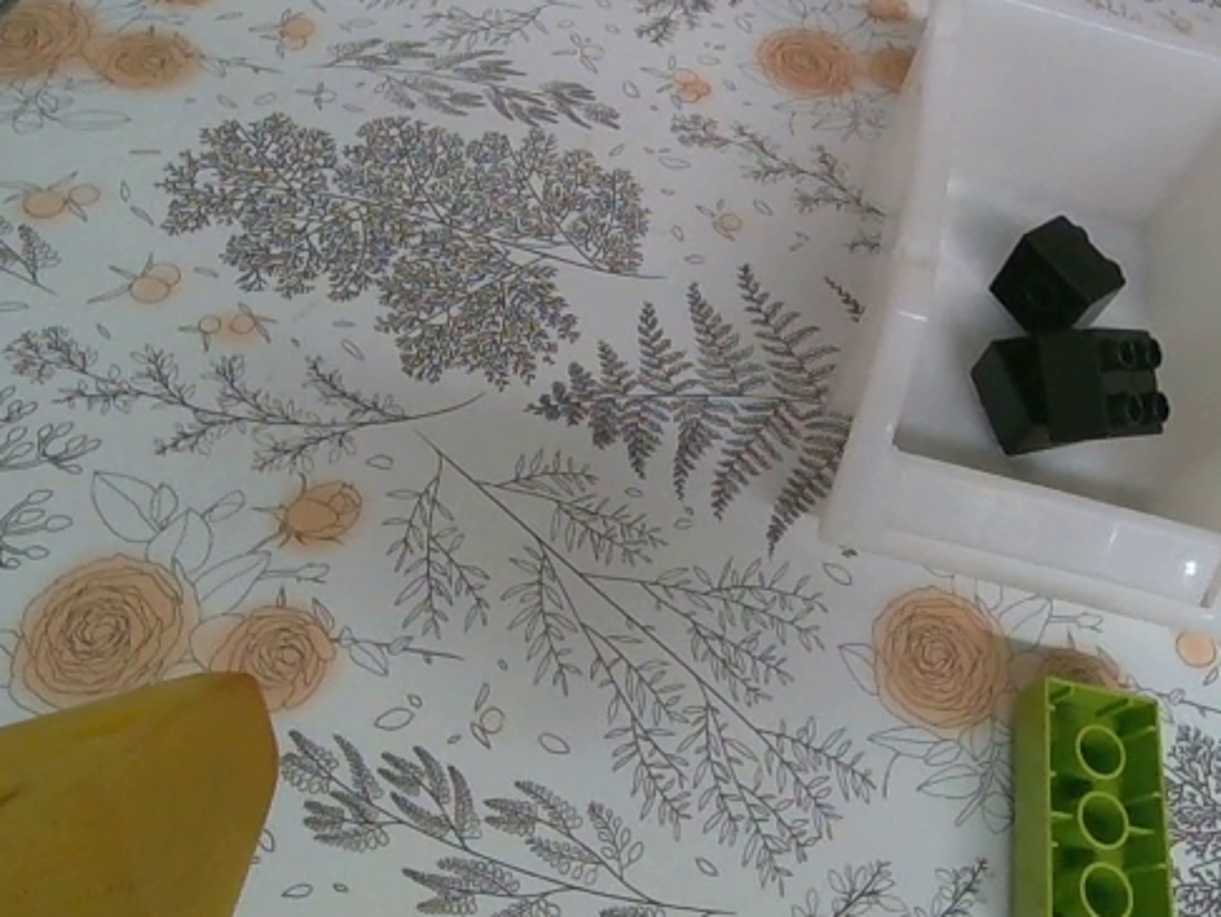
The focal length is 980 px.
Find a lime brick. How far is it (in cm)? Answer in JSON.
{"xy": [1094, 832], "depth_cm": 24.3}
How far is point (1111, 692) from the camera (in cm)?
25.2
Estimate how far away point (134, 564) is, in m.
0.250
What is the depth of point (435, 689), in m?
0.247
